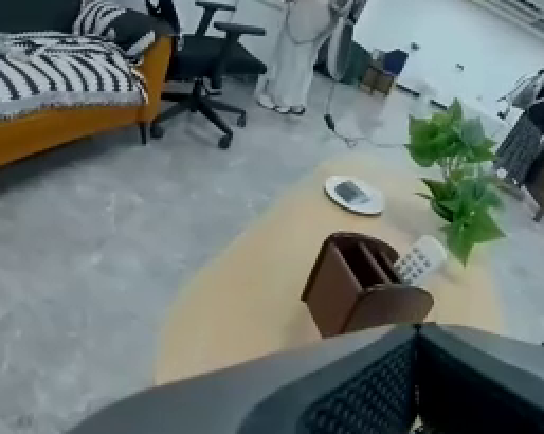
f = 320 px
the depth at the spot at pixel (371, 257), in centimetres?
Roughly 40.7cm.

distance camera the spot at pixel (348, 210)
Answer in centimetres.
The depth is 70.0cm.

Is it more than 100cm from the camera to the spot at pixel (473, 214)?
no

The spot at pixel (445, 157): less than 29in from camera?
yes

